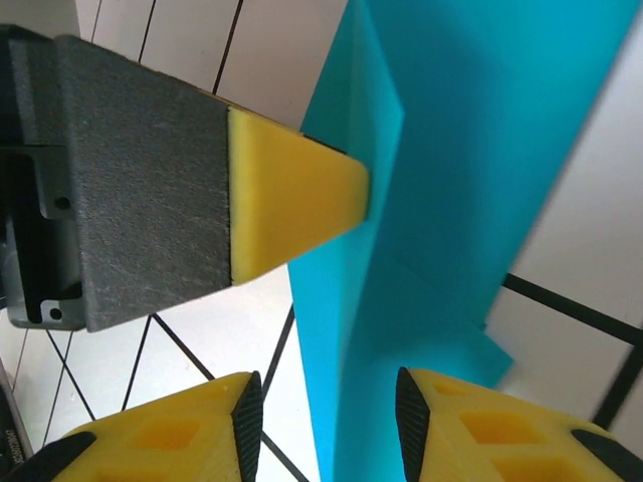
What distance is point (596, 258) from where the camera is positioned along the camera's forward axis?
96mm

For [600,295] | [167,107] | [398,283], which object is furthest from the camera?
[398,283]

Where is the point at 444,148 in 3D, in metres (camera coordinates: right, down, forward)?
(0.037, -0.029, 0.120)

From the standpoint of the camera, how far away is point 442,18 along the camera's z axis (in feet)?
0.401

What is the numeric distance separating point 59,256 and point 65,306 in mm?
12

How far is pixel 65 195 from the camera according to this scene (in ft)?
0.275

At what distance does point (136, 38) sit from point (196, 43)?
8.2 centimetres

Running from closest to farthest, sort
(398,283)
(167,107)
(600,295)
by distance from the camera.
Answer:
1. (167,107)
2. (600,295)
3. (398,283)

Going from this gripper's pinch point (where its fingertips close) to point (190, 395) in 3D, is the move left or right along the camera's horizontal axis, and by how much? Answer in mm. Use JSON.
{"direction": "left", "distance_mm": 28}

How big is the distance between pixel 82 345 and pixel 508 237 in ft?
0.979

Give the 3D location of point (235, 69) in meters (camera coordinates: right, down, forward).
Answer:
(-0.042, -0.087, 0.195)

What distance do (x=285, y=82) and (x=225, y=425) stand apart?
5.70 inches

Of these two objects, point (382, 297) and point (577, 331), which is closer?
point (577, 331)

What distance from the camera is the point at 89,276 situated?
80mm

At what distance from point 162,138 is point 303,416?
11.6 centimetres

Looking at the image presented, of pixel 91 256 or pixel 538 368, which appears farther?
pixel 538 368

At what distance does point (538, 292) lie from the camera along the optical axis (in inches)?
4.06

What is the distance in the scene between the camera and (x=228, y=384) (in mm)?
82

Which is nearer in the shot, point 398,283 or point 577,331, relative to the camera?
point 577,331

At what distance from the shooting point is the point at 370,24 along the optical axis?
0.135 m

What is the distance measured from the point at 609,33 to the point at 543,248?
55 millimetres

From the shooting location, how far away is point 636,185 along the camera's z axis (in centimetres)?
9.2

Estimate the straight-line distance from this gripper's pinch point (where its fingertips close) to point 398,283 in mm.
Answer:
45

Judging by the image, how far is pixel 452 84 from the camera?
0.392 ft

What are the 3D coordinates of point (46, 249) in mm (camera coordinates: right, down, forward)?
(-65, 1, 92)

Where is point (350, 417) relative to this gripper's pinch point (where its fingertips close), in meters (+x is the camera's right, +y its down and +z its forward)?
(0.007, 0.022, 0.037)

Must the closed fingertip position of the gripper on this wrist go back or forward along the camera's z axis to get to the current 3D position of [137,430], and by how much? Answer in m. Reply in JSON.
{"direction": "back", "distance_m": 0.027}
